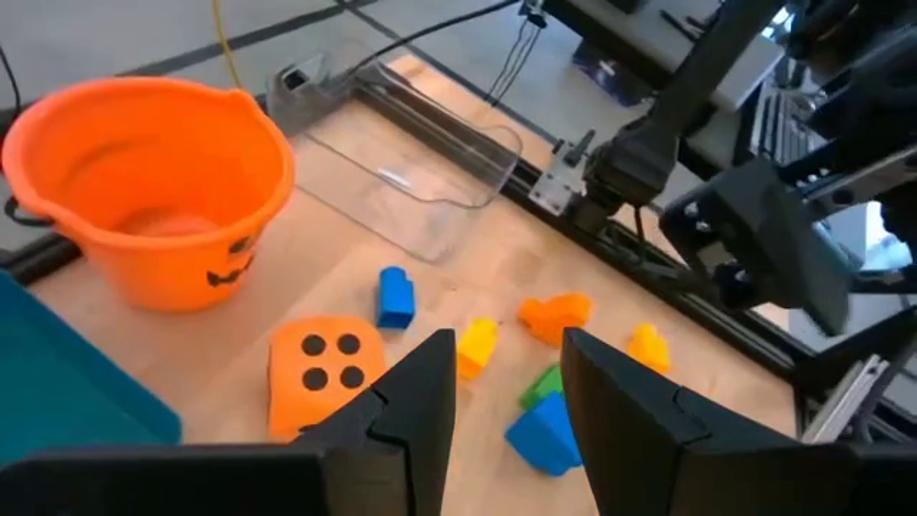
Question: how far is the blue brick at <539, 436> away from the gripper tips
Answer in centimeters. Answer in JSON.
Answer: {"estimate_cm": 31.5}

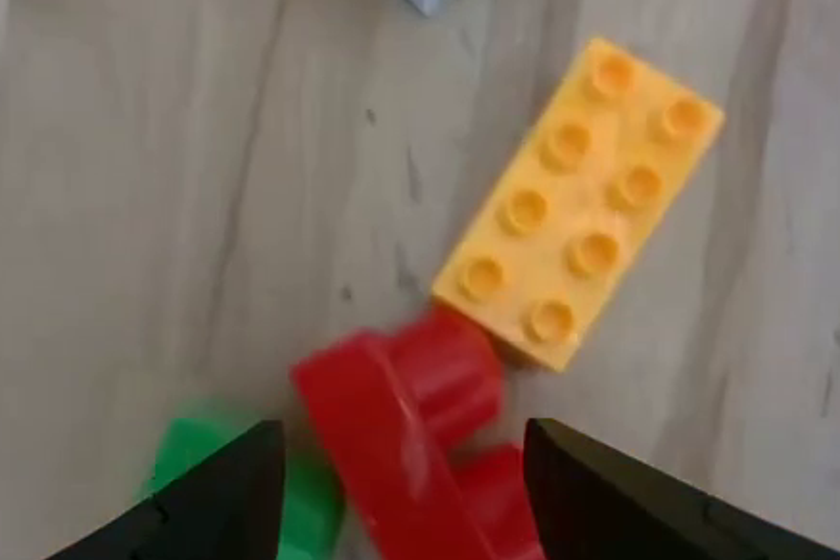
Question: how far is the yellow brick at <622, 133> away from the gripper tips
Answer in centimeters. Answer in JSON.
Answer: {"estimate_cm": 7.7}

